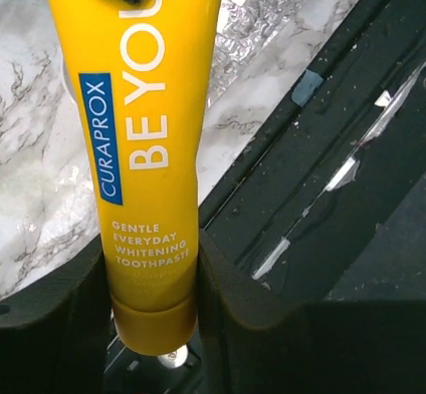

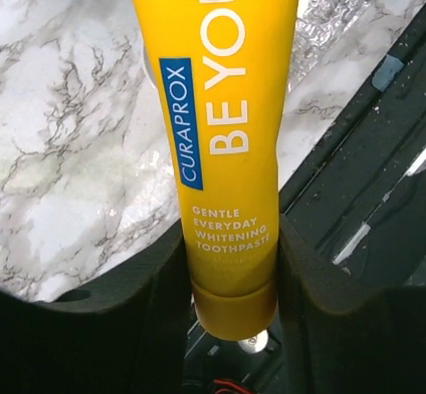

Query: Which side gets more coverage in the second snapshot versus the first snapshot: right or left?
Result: left
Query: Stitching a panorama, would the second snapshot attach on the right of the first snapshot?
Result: no
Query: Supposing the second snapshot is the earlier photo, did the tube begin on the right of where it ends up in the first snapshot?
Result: yes
